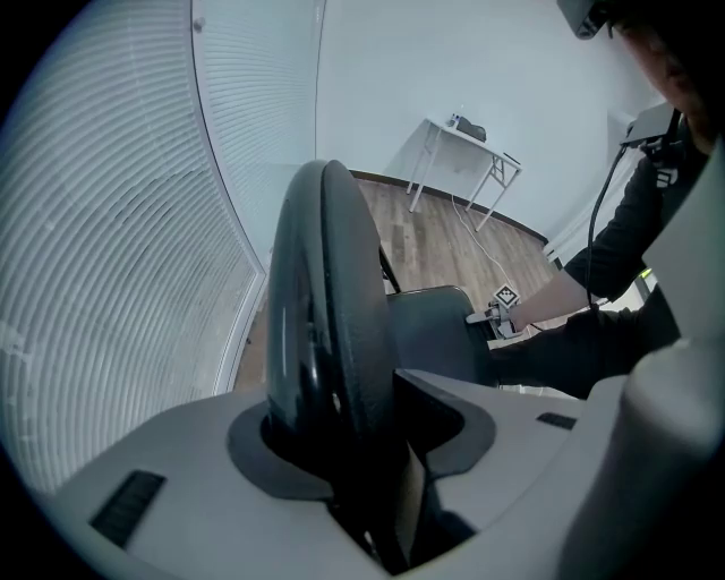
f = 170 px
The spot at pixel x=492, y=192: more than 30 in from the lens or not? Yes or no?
yes
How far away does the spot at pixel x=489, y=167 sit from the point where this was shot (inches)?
Approximately 59.8 in.
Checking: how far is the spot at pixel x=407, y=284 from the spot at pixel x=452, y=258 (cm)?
They're about 61.5 cm apart.
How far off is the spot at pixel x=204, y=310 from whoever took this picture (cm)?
I'd say 48.2 cm.
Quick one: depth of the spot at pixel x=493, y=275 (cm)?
The camera is 141.6 cm from the spot at pixel x=493, y=275.
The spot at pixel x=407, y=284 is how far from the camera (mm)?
I'd say 1140 mm.
